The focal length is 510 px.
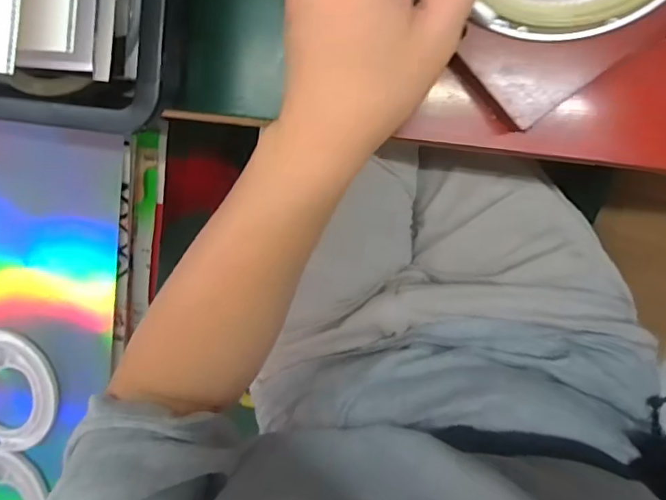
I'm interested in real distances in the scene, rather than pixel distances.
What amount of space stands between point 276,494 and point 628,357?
0.323 m

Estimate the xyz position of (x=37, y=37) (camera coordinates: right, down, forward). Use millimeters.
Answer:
(-138, -99, 218)

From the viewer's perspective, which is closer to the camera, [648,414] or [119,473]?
[119,473]

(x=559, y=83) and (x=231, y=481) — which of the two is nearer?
(x=559, y=83)

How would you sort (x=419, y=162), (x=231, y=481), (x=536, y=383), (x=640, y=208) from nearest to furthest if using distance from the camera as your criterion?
(x=231, y=481) → (x=536, y=383) → (x=419, y=162) → (x=640, y=208)

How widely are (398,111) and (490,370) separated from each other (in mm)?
250

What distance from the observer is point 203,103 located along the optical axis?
0.377m

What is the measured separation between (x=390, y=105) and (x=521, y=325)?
287 millimetres

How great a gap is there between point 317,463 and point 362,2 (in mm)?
303

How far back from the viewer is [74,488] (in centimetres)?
28.4

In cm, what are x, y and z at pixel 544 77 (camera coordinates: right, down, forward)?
(10.5, -8.8, 26.3)

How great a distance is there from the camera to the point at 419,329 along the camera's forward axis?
0.475 meters

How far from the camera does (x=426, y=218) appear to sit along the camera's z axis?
51.7 cm

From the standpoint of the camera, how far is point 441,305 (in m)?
0.470

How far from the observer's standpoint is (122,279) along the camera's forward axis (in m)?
0.522

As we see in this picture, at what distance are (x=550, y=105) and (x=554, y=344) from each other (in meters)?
0.254

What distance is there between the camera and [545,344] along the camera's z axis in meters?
0.458

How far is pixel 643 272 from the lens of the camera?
787 mm

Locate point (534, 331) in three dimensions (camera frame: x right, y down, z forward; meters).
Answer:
(0.169, 0.068, 0.460)

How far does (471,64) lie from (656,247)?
0.643 meters

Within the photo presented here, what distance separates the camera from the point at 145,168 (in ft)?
1.903

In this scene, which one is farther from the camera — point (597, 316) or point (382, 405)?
point (597, 316)

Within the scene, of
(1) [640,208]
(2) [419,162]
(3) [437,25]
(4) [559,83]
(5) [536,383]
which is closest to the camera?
(3) [437,25]
